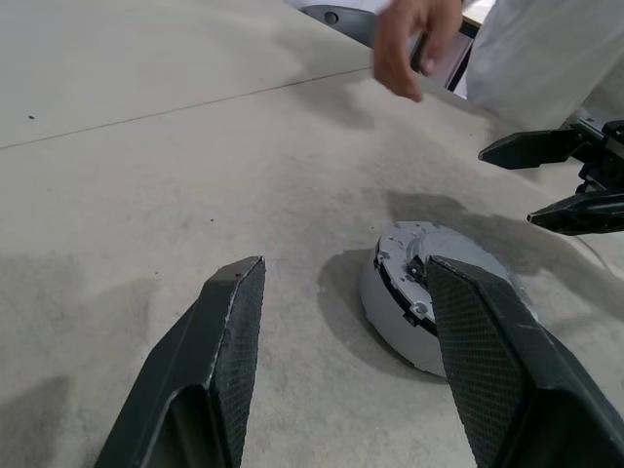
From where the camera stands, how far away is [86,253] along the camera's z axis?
158 mm

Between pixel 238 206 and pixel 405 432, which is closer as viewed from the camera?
pixel 405 432

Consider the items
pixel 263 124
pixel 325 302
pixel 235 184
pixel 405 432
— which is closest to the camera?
pixel 405 432

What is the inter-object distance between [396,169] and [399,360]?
6.56 inches

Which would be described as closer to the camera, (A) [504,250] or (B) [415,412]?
(B) [415,412]

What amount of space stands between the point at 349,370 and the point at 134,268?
0.324 feet

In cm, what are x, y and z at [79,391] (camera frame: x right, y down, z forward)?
(-7.4, 4.9, 12.1)

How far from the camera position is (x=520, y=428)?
6.1cm

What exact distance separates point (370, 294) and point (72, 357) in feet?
0.375

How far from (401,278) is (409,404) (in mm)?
49

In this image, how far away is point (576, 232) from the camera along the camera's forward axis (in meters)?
0.236

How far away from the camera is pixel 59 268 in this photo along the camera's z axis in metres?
0.150

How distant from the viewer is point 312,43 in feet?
1.501

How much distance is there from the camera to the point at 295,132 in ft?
0.940

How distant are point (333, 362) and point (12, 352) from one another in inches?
4.40

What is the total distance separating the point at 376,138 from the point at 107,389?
26.5cm

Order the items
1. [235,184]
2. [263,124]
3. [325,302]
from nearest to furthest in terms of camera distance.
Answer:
[325,302] < [235,184] < [263,124]

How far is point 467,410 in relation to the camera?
0.077 m

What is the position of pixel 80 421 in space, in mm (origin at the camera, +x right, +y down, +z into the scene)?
(-70, 55, 115)

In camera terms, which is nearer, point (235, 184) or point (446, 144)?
point (235, 184)

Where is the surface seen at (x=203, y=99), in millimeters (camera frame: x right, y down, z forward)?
(-80, -103, 281)

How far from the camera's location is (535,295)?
226mm

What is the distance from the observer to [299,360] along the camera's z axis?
15.0 cm
